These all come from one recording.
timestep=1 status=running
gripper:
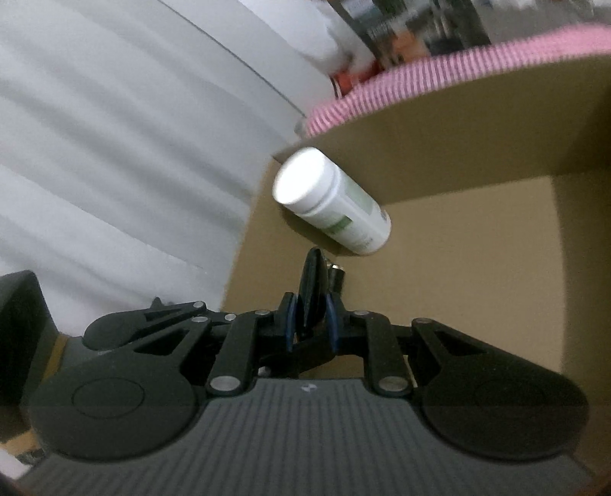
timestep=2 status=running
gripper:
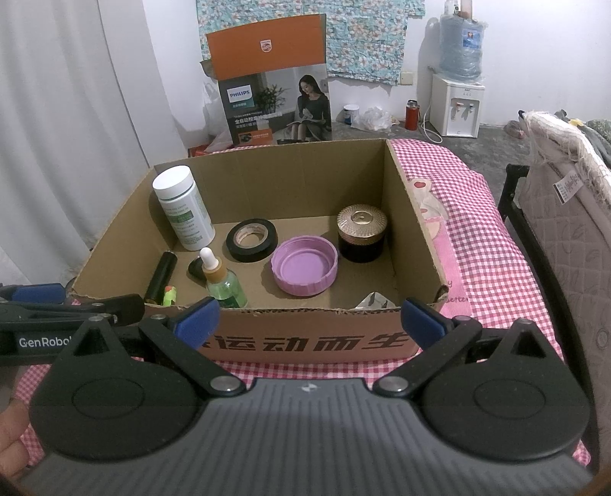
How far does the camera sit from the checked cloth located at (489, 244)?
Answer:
0.302 m.
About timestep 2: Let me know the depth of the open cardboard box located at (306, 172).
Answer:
0.337 m.
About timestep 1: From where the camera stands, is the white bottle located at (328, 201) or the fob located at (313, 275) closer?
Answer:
The fob.
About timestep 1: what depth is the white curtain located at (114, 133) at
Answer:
0.795 m.
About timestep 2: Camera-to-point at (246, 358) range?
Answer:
0.235 m.
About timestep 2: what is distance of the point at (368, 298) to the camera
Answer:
0.227 m.
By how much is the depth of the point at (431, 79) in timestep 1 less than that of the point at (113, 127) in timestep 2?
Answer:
0.745 m.
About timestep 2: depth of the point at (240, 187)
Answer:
0.354 m.
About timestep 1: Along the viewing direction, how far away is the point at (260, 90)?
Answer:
1.220 m.
